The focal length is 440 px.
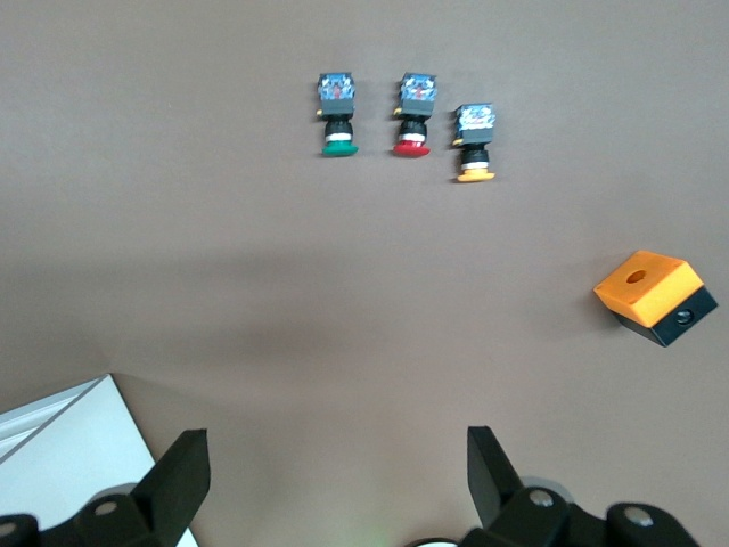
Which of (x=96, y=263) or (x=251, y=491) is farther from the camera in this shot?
(x=251, y=491)

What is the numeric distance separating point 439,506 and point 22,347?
549 millimetres

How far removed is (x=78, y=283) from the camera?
1.629 ft

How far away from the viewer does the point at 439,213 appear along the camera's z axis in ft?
1.63

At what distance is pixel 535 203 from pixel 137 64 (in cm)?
45.2

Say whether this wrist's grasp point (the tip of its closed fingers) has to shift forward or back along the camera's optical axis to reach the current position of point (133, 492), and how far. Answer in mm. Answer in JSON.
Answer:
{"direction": "back", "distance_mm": 49}

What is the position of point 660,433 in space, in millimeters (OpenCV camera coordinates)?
(381, 206, 567)

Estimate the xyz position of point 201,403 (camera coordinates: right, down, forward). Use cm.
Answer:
(-20.2, 15.6, 53.3)

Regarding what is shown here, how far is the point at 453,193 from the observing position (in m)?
0.49

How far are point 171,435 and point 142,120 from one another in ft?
1.22

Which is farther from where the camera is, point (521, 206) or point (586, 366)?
point (586, 366)

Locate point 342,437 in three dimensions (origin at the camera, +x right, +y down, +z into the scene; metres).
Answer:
(-0.031, 0.203, 0.551)

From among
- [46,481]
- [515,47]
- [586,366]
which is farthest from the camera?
[586,366]

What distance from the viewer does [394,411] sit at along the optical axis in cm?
54.7

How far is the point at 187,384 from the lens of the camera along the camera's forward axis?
52.7cm

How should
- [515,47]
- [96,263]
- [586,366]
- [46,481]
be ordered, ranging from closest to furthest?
[46,481] → [515,47] → [96,263] → [586,366]

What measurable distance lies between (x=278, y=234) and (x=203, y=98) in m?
0.16

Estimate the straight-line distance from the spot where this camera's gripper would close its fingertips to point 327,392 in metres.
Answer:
0.39

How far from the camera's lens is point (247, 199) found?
486 mm

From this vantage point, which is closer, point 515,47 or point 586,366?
point 515,47

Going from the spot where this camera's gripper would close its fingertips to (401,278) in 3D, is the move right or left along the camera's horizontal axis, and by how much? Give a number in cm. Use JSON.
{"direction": "right", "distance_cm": 5.0}

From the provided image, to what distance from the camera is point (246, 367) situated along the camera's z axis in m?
0.53

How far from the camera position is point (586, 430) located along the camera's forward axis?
0.56 m

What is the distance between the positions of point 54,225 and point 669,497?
839 millimetres

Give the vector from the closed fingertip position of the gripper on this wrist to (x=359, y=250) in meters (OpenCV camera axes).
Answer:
(0.002, -0.088, 0.339)

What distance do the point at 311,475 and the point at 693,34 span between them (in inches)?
26.27

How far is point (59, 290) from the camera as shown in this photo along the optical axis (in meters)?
0.50
